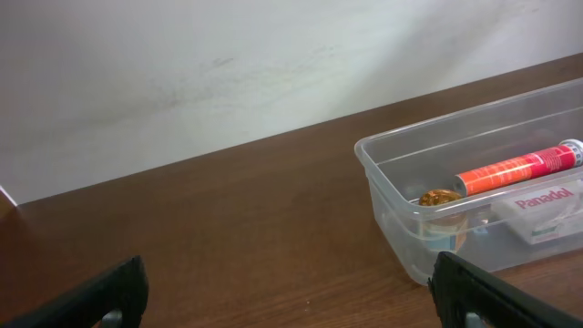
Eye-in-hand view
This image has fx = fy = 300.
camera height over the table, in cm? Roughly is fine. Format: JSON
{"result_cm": 25}
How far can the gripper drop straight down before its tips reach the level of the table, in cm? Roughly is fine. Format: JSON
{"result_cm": 17}
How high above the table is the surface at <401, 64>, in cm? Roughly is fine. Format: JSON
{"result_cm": 8}
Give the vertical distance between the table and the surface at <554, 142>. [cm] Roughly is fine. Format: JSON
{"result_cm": 3}
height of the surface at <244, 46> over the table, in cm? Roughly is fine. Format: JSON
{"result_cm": 18}
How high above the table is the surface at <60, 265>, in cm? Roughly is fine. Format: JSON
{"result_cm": 0}
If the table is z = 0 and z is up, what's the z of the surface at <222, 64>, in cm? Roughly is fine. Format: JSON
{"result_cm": 16}
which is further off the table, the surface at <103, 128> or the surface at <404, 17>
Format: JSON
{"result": "surface at <404, 17>"}
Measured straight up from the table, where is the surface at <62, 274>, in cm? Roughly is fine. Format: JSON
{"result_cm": 0}
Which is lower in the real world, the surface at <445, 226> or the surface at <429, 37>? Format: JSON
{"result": "surface at <445, 226>"}
